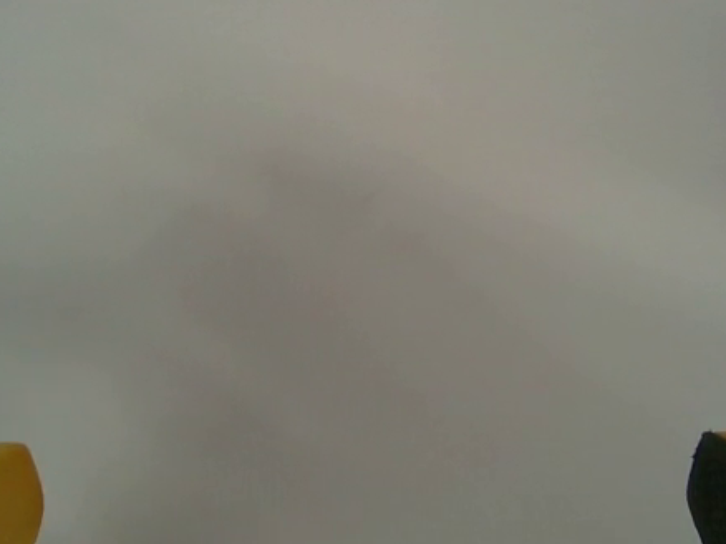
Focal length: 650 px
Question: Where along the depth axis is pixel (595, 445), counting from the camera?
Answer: 28.3 cm

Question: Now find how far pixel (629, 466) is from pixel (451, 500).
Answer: 7.7 cm

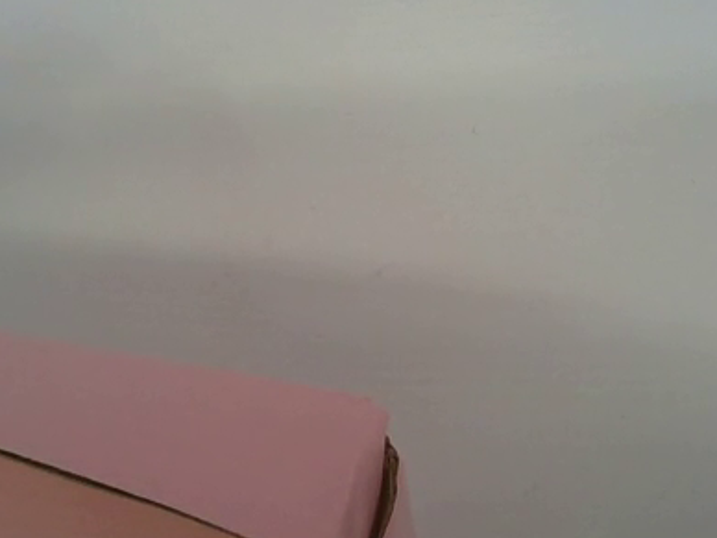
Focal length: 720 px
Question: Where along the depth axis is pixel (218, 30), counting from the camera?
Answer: 28.6 cm

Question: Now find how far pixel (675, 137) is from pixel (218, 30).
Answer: 17.1 cm

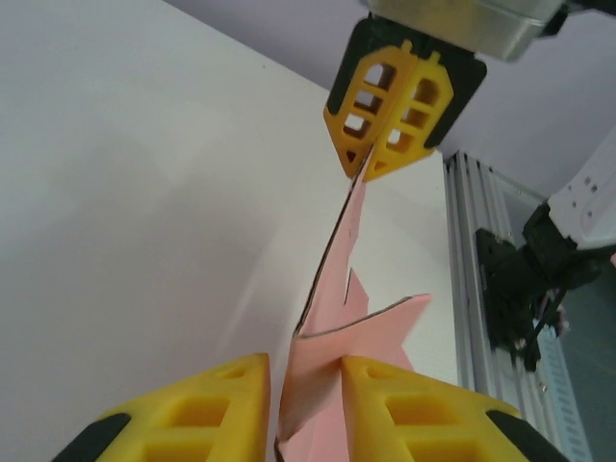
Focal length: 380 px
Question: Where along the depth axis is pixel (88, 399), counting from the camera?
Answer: 25.4 cm

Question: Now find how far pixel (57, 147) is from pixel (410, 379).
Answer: 40.0 cm

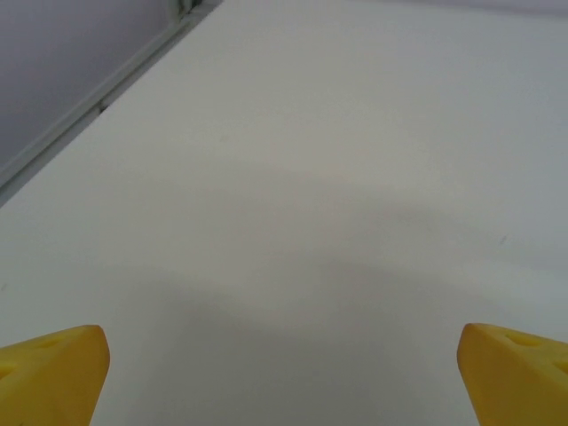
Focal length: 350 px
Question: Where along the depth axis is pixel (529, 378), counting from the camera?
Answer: 6.9 cm

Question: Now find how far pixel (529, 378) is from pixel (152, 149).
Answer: 24.3 cm

